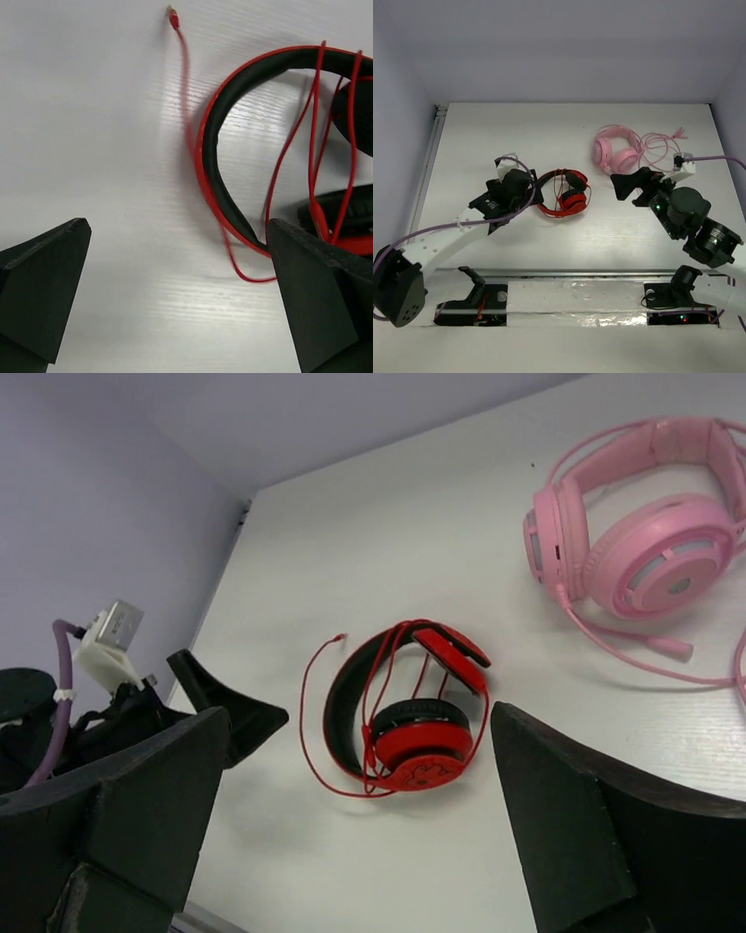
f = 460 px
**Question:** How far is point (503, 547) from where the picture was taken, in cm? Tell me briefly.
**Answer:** In this image, the depth of point (503, 547) is roughly 51.1 centimeters.

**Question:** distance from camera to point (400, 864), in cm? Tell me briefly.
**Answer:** Point (400, 864) appears at a camera distance of 41.8 centimeters.

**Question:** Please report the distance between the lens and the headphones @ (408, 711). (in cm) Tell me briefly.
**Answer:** Seen from the camera, the headphones @ (408, 711) lies at a depth of 38.9 centimeters.

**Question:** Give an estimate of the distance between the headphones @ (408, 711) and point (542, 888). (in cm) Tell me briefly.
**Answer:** The segment joining the headphones @ (408, 711) and point (542, 888) has a length of 28.3 centimeters.

